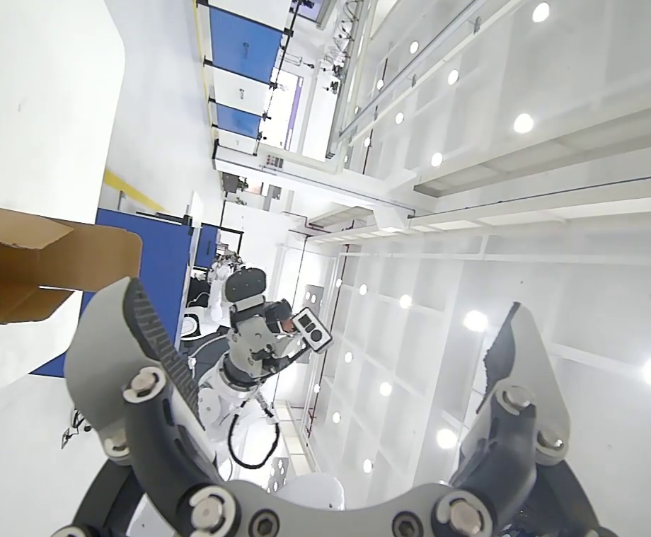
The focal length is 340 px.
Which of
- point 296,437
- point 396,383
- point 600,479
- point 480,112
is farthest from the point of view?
point 296,437

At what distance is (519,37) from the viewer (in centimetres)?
390.7

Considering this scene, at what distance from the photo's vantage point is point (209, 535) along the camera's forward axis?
0.170ft

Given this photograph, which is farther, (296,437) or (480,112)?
(296,437)

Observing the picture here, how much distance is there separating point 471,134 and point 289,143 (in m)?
3.805

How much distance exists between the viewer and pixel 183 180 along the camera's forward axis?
4.971 m

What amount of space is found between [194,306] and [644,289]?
4.138 metres

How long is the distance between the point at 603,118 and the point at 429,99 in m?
3.184

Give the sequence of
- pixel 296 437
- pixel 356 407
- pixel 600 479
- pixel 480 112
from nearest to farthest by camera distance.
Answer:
pixel 600 479 < pixel 480 112 < pixel 356 407 < pixel 296 437

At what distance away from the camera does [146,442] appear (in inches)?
2.71

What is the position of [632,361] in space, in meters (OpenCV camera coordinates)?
(2.979, 0.891, 3.014)

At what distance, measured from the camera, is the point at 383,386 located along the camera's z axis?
235.86 inches

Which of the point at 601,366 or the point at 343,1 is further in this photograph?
the point at 343,1

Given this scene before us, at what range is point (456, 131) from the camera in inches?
190.57

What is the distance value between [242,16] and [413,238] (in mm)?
4219

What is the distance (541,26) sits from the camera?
3.616 meters

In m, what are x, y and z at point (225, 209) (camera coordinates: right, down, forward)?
(-2.180, -1.274, 7.504)

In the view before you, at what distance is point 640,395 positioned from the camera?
2.878 metres

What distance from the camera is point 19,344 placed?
464mm

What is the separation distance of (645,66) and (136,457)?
4.042 m

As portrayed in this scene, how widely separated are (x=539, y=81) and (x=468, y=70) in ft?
4.575

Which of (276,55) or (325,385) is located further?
(325,385)

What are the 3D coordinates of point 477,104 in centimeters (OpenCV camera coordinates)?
(199.4, -215.8, 447.0)
